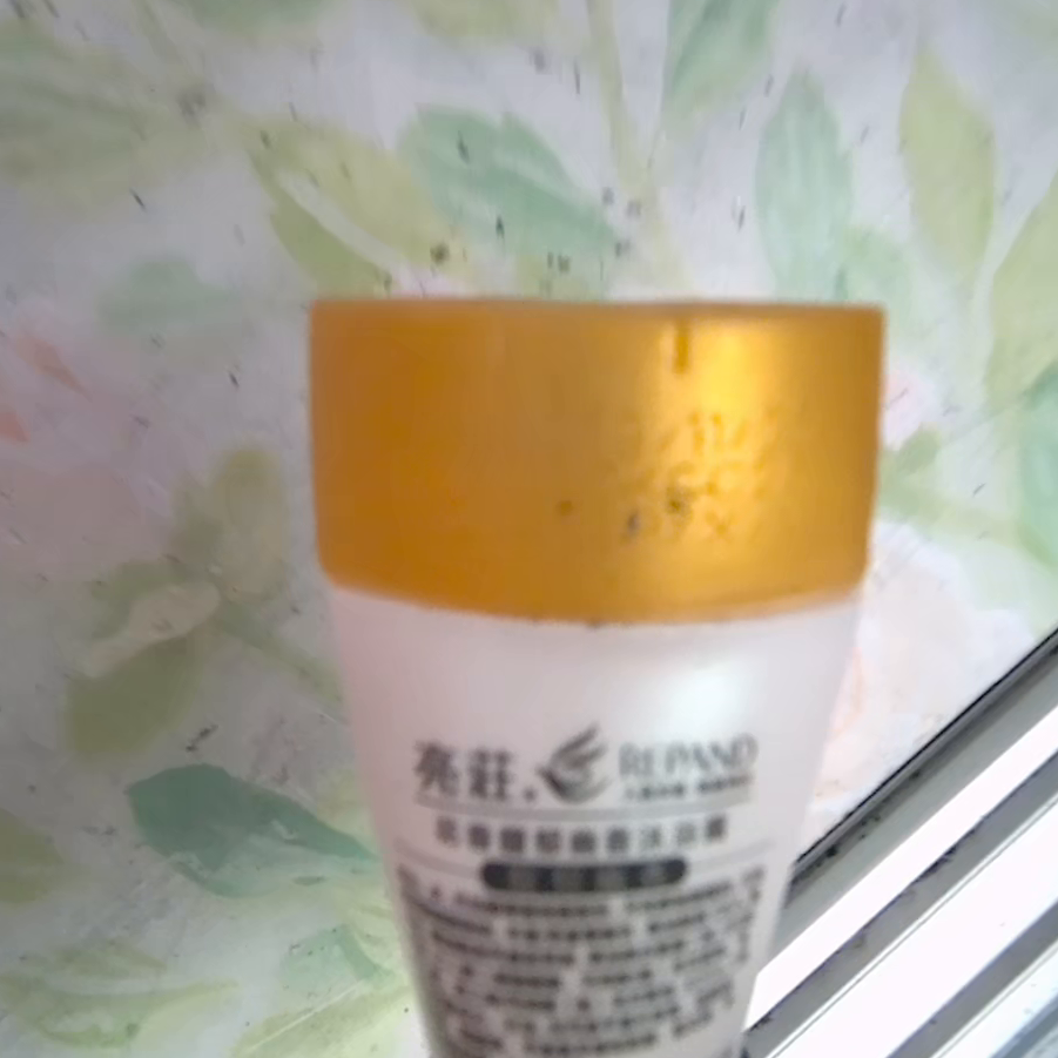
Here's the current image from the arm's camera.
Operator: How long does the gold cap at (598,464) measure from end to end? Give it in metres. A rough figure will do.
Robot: 0.04 m
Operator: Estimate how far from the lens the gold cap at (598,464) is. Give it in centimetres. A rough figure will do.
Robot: 5 cm
